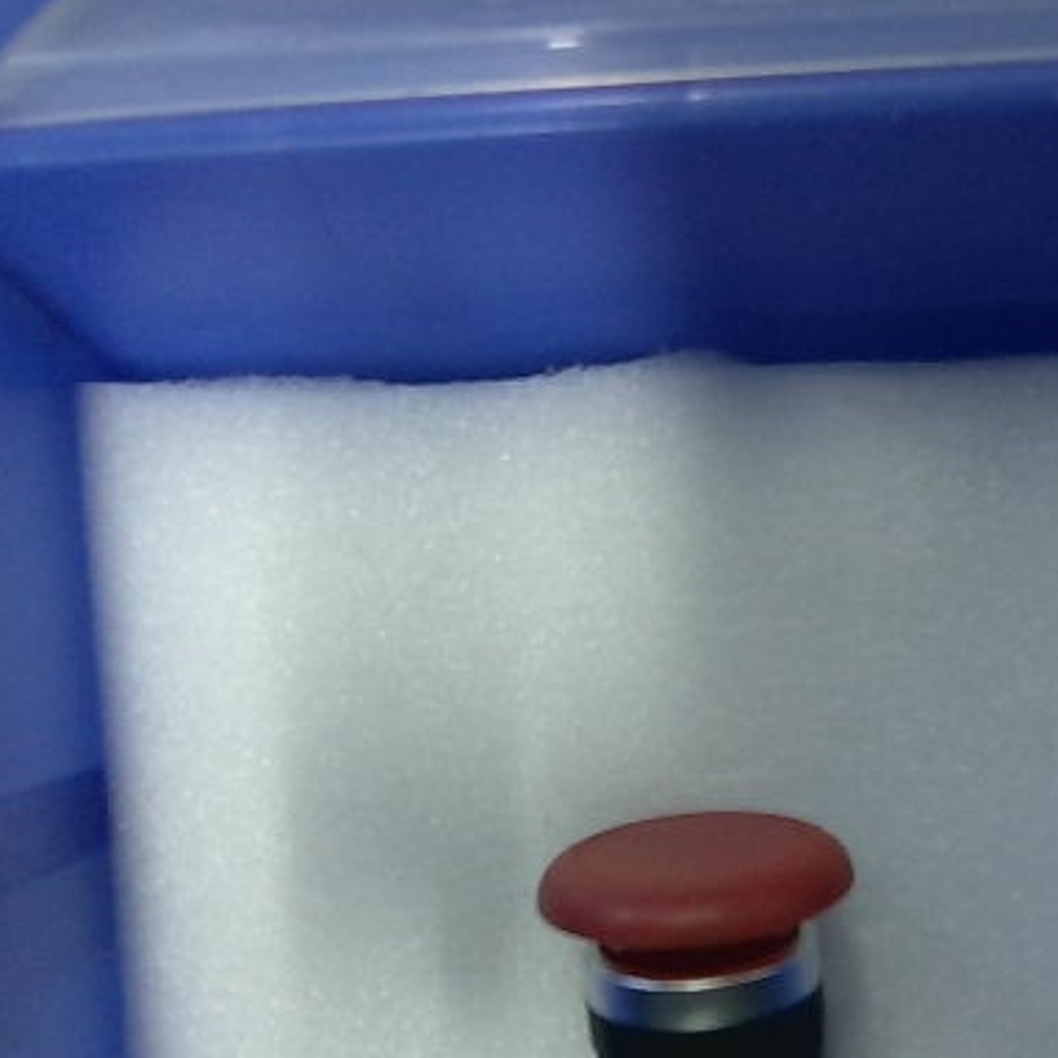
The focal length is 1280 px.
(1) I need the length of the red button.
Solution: 0.038 metres
